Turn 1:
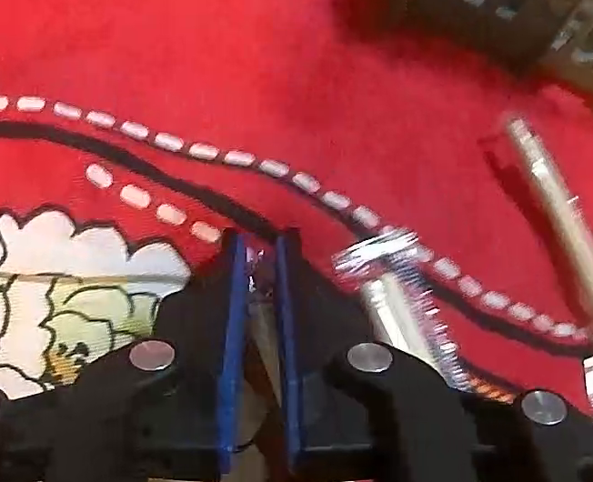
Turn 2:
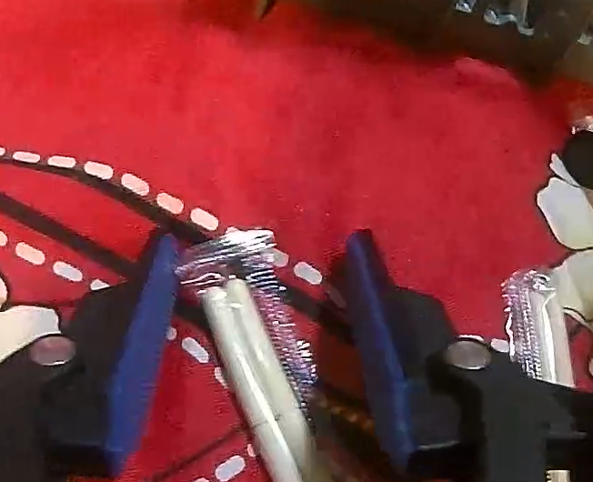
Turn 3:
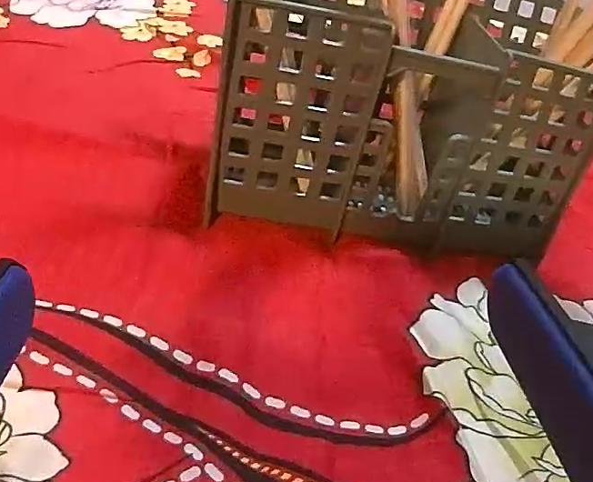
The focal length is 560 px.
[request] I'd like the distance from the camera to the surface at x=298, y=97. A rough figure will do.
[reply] 0.22 m
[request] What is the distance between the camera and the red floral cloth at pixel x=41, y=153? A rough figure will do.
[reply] 0.25 m
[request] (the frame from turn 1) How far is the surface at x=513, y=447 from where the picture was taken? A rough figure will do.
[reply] 0.07 m
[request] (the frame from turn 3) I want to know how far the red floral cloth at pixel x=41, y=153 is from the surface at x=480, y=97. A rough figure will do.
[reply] 0.21 m
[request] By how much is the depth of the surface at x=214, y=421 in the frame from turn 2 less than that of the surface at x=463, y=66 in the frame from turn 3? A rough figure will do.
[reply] 0.10 m
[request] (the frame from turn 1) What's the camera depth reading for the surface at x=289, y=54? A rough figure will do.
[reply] 0.16 m
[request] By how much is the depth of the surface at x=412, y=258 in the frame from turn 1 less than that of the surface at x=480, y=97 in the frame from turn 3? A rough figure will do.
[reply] 0.07 m
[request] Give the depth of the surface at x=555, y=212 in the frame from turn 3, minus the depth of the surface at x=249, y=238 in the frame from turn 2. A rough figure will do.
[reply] 0.13 m
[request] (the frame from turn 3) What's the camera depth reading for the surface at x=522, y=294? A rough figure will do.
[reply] 0.10 m
